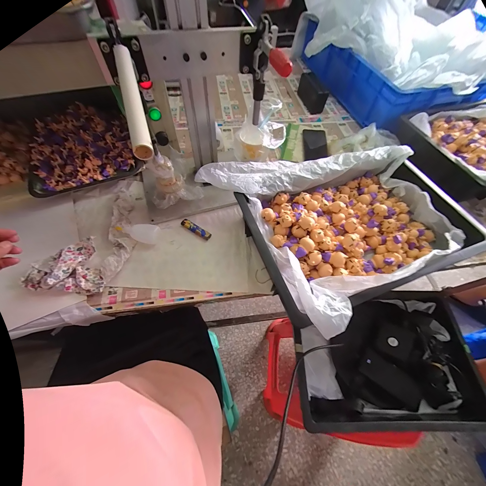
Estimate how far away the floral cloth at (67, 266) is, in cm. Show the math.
Edge pixels: (21, 280), (103, 280)
Actual span ≈ 16.8 cm
Span in pixels = 103 - 21 = 82 px
Focal length ≈ 210 px
Depth = focal length × actual span / span in pixels = 210 × 16.8 / 82 = 43.0 cm
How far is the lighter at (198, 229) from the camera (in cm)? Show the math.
Edge pixels: (181, 221), (210, 238)
Actual span ≈ 8.1 cm
Span in pixels = √((210 - 181)² + (238 - 221)²) = 34 px
Depth = focal length × actual span / span in pixels = 210 × 8.1 / 34 = 50.0 cm
